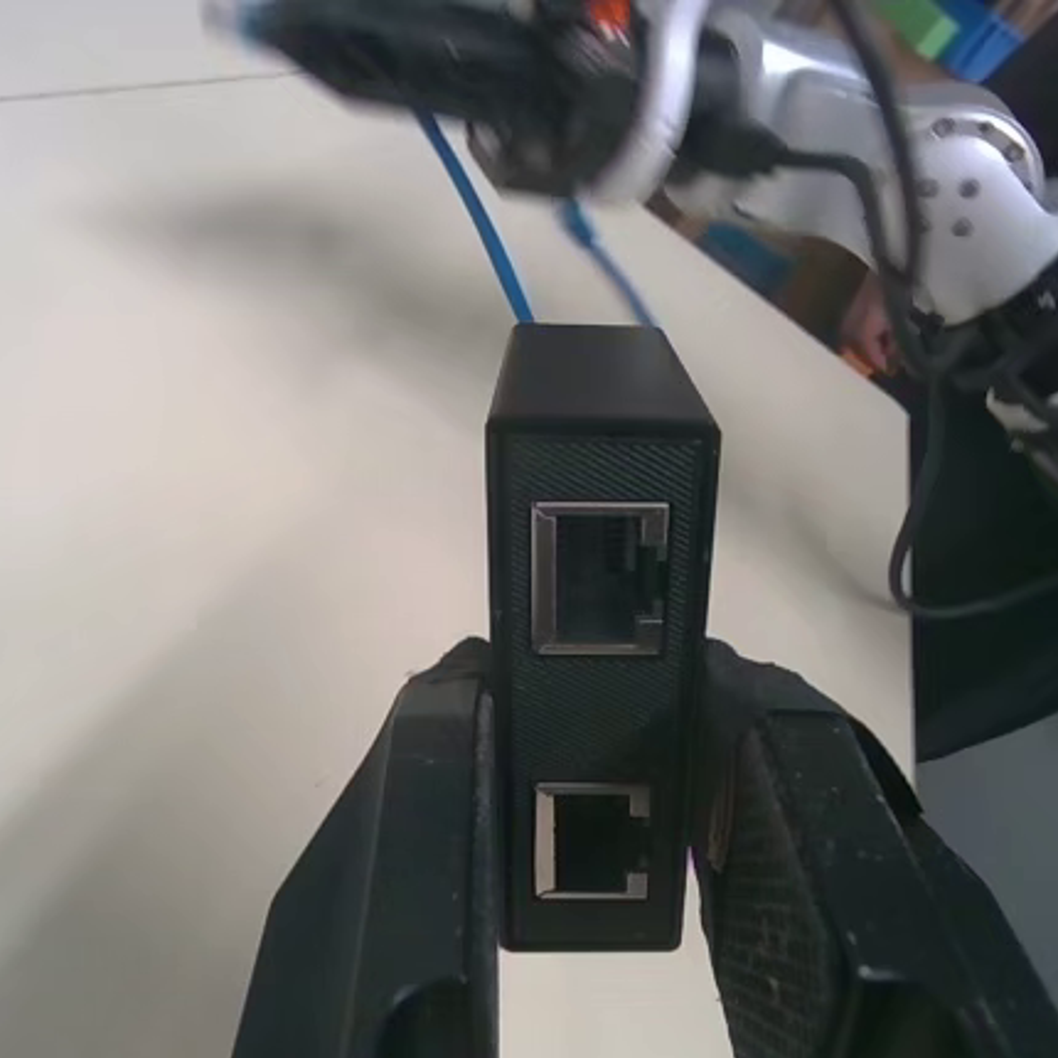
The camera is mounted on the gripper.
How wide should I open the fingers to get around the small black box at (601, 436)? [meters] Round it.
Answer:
0.02 m, roughly.
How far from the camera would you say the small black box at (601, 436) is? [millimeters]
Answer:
The depth is 80 mm.
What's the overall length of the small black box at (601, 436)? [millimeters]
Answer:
Best guess, 65 mm.
